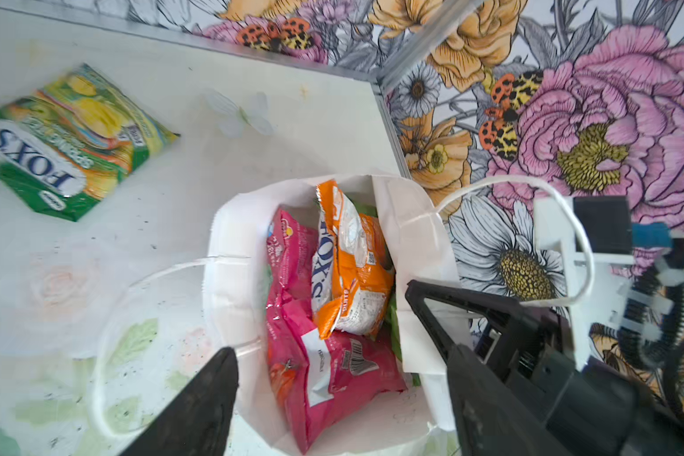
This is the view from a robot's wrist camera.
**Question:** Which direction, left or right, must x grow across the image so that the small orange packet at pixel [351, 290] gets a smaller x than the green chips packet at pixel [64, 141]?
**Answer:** left

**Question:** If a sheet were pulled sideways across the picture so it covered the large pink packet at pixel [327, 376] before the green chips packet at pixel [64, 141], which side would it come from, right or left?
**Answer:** right

